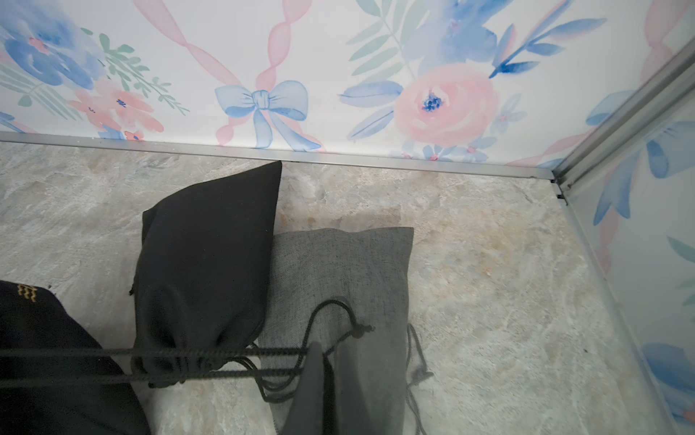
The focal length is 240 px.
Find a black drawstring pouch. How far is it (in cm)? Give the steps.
Pixel: (203, 261)
Opposite edges: (193, 348), (212, 180)
Apparent size = √((212 - 193)² + (348 - 180)²) = 169 px
True size ≈ 17.7 cm
Depth = focal length × true size / apparent size = 240 × 17.7 / 169 = 25.1 cm
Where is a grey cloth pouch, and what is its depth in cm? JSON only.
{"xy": [327, 263], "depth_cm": 25.7}
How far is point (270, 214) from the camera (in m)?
0.29
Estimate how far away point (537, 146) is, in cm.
35.1
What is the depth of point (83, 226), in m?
0.36
